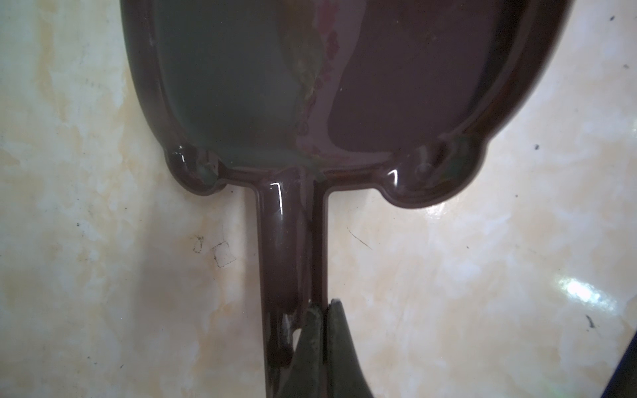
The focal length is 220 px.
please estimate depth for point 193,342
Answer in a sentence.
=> The estimated depth of point 193,342 from the camera is 13.7 centimeters.
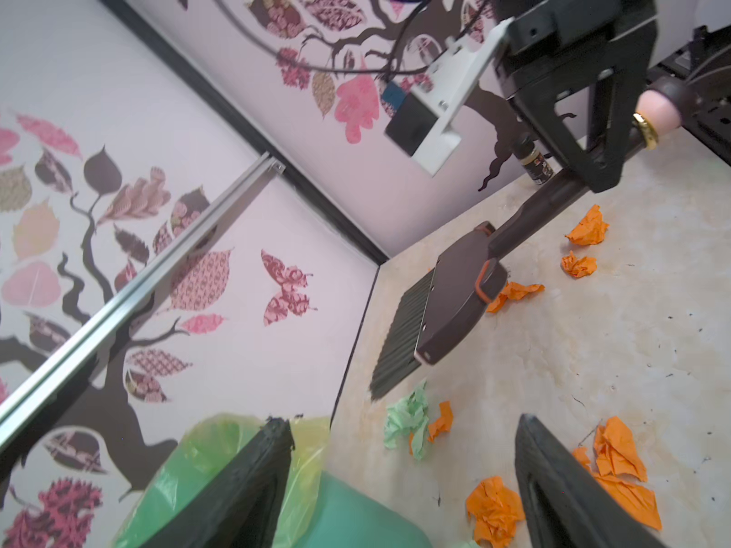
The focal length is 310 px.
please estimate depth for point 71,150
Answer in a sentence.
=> The estimated depth of point 71,150 from the camera is 57.1 centimeters.
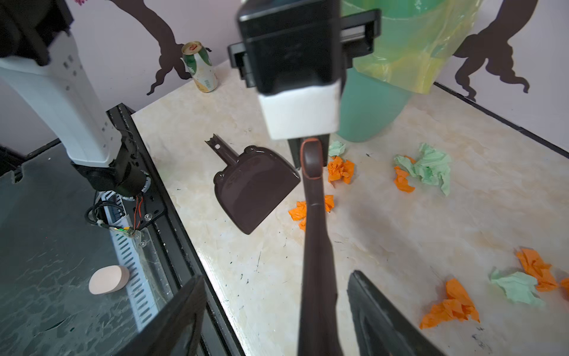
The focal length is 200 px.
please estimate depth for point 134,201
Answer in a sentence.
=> The estimated depth of point 134,201 from the camera is 44.9 centimeters.
